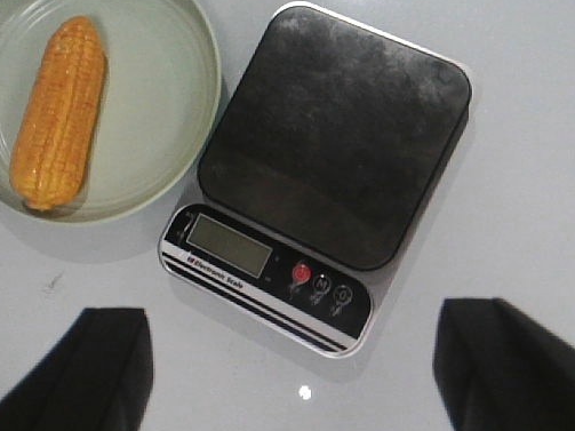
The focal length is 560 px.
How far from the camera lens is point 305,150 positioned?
1.145 ft

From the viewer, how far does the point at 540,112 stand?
0.371 m

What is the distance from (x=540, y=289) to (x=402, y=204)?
0.106 meters

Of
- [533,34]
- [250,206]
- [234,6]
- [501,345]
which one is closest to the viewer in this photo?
[501,345]

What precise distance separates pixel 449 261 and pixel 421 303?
0.033m

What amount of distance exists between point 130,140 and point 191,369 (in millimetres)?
165

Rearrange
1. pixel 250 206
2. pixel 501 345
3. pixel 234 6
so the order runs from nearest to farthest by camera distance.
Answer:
pixel 501 345 < pixel 250 206 < pixel 234 6

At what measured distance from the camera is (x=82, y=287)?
398 millimetres

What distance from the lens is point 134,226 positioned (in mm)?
398

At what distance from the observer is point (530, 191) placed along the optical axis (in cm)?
36.7

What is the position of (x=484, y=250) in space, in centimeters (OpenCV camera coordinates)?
(12.6, 2.3, 36.6)

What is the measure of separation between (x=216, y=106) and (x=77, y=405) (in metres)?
0.301

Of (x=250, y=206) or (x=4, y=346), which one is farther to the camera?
(x=4, y=346)

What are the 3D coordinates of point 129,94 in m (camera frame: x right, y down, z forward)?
(-0.114, -0.087, 0.402)

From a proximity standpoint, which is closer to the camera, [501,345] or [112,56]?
[501,345]

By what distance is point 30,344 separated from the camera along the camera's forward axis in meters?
0.399

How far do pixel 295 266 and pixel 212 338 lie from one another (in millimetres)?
80

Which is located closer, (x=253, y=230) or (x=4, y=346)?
(x=253, y=230)

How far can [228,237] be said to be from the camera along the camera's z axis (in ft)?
1.194

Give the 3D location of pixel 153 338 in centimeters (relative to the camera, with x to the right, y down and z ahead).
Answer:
(-9.1, 8.4, 38.8)

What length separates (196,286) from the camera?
366mm

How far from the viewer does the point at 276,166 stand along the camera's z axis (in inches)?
13.80

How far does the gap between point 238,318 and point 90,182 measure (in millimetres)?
142
